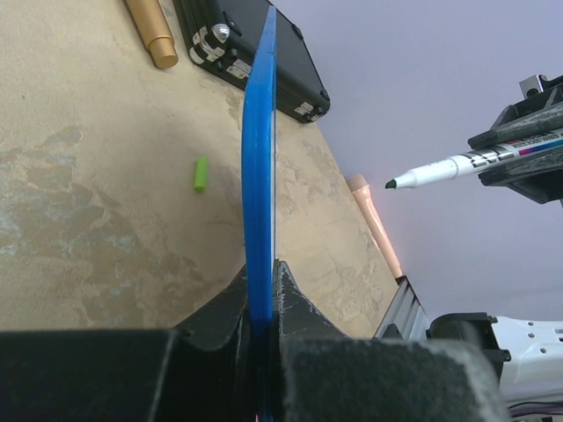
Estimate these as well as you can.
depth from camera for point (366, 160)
Roughly 73.3 cm

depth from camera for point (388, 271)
Roughly 69.7 cm

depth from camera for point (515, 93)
Roughly 58.8 cm

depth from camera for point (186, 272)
Roughly 28.9 cm

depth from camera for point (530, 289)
Roughly 63.6 cm

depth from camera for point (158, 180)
Roughly 30.8 cm

